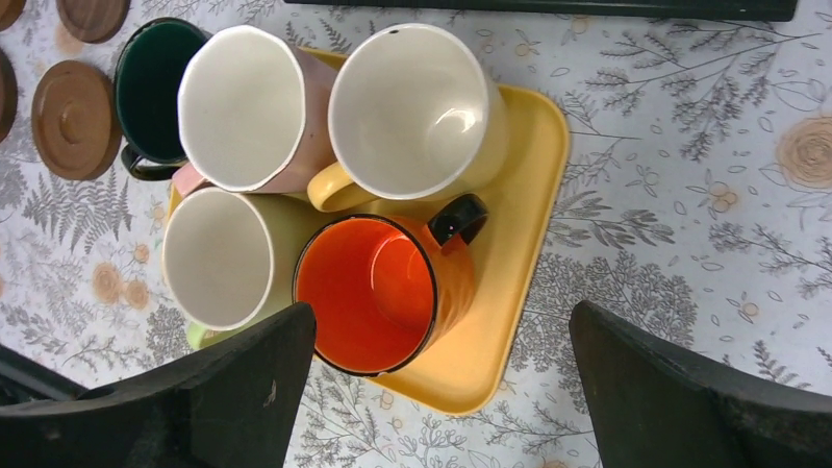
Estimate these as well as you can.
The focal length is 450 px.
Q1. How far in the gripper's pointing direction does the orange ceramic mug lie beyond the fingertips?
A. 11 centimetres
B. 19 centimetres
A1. A

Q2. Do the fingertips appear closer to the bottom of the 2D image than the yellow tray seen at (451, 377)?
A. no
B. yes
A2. A

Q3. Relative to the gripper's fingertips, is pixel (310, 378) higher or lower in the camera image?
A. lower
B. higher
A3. A

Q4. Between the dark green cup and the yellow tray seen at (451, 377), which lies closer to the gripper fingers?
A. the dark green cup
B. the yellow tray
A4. B

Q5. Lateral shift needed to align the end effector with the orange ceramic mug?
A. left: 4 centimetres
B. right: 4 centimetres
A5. A

